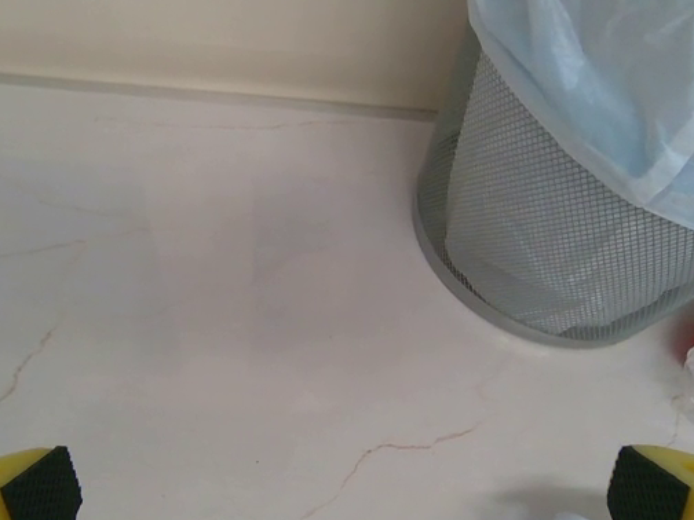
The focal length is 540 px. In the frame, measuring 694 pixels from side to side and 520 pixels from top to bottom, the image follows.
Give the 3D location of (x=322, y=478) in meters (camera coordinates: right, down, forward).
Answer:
(-0.014, 0.126, 0.309)

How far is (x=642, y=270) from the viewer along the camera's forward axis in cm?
29.0

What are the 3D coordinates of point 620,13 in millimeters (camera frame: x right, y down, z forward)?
(95, -86, 192)

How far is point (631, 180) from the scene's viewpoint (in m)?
0.225

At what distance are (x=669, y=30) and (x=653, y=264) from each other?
137 mm

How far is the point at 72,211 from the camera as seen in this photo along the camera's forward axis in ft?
1.257

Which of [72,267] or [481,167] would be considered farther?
[72,267]

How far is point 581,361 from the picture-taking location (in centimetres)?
38.1

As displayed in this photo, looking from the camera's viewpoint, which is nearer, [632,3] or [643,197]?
[632,3]

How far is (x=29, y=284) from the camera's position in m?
0.346

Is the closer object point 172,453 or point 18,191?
point 172,453

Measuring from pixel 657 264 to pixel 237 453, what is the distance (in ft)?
0.823

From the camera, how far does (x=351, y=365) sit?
0.352 m

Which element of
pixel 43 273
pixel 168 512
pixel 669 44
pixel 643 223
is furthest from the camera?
pixel 43 273

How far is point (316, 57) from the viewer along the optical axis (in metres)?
0.470

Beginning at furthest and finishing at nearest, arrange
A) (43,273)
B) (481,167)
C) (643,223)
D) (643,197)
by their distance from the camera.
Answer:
(43,273), (481,167), (643,223), (643,197)

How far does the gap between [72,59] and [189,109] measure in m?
0.109

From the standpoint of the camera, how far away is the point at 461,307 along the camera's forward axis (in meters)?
0.391

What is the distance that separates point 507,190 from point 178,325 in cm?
21.9

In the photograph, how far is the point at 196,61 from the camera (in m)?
0.465

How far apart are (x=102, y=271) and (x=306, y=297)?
139 millimetres

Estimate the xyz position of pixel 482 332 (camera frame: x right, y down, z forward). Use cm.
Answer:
(9.5, 5.1, 38.2)

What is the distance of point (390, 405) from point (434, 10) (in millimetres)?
316
